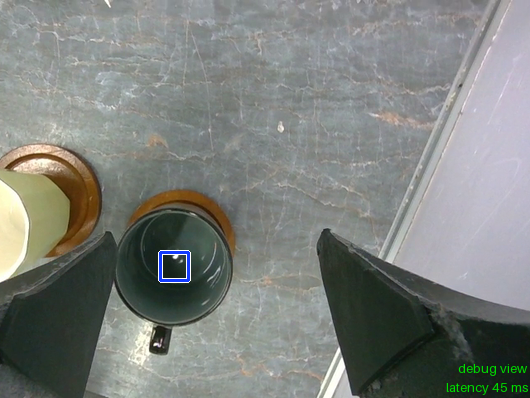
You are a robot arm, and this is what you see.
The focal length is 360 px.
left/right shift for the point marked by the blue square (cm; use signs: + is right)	-4
